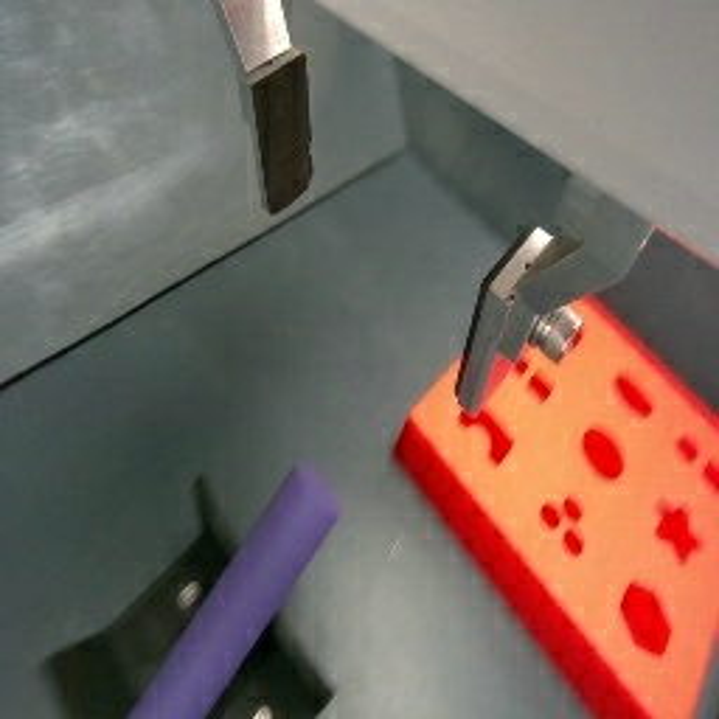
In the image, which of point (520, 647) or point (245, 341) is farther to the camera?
point (245, 341)

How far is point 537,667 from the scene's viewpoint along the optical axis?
320 millimetres

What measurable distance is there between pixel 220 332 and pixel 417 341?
19.0 centimetres

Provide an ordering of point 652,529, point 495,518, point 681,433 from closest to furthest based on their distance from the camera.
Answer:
point 495,518
point 652,529
point 681,433

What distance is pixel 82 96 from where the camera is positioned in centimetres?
35.9

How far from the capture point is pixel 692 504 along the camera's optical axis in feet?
1.15

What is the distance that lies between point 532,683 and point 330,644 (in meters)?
0.15

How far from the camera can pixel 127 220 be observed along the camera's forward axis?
38.0 centimetres

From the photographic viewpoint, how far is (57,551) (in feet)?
0.97

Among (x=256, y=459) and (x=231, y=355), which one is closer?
(x=256, y=459)

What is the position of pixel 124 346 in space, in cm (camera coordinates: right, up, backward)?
(-19.5, 0.8, -37.5)

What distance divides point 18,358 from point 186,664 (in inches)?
9.43

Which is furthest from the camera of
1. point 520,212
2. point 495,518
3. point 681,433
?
point 520,212

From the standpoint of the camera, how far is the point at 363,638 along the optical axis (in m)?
0.31

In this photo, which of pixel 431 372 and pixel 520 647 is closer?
pixel 520 647

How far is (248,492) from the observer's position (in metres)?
0.34

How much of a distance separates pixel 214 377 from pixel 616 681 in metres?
0.34

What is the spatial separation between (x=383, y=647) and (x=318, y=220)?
33.3cm

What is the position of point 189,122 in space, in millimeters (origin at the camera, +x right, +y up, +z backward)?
(-152, 168, -410)

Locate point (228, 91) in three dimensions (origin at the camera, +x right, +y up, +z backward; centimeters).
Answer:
(-12.2, 20.0, -43.2)

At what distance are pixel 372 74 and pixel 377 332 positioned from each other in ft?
0.88

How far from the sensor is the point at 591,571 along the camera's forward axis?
12.11 inches

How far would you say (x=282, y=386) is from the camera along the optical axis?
0.39 meters
